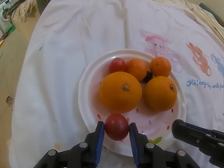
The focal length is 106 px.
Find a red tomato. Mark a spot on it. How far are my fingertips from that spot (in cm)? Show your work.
Where the fingertips would meet: pixel (116, 126), depth ≈ 13.1 cm
Red tomato: pixel (117, 129), depth ≈ 11.5 cm
Forward = object depth − fingertip depth = 11.5 − 13.1 = -1.6 cm
Right of the fingertips ≈ 0.1 cm
Down from the fingertips ≈ 0.0 cm
Distance = √(forward² + right² + down²) = √((-1.6)² + 0.1² + 0.0²) = 1.6 cm
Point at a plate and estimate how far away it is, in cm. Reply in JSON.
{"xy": [88, 84], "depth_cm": 16.2}
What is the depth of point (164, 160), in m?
0.060
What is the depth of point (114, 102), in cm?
13.9
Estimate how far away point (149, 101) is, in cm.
16.9
